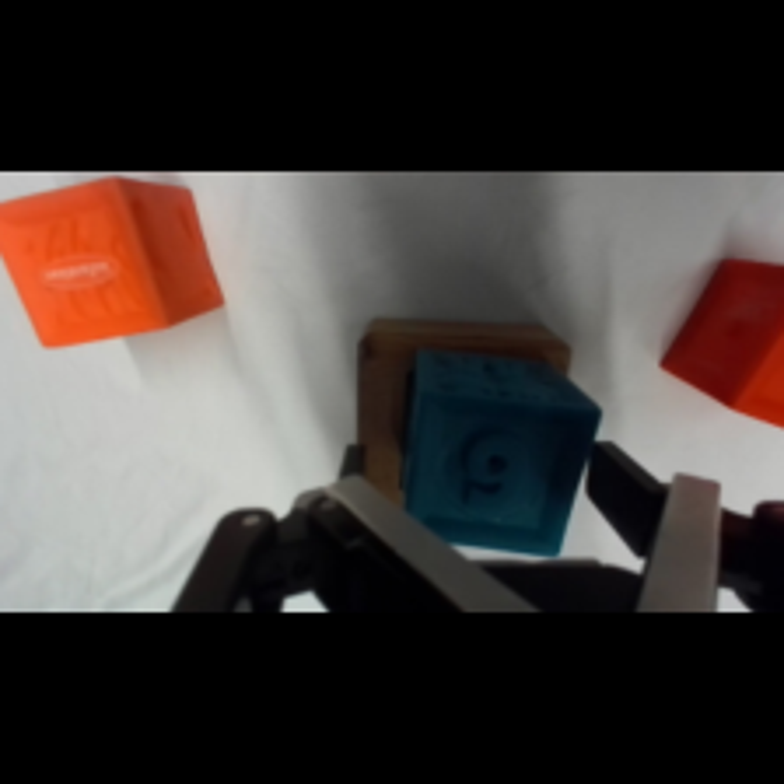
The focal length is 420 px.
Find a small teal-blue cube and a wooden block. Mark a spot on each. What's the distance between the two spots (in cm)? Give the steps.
Small teal-blue cube: pixel (498, 449), depth ≈ 13.0 cm
Wooden block: pixel (386, 351), depth ≈ 17.5 cm
Difference in the image plane ≈ 5.0 cm
Depth difference = 17.5 − 13.0 = 4.5 cm
Distance = √(difference in the image plane² + depth difference²) = √(5.0² + 4.5²) = 6.7 cm
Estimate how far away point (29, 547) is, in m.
0.267
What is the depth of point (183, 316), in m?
0.172
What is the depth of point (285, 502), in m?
0.247
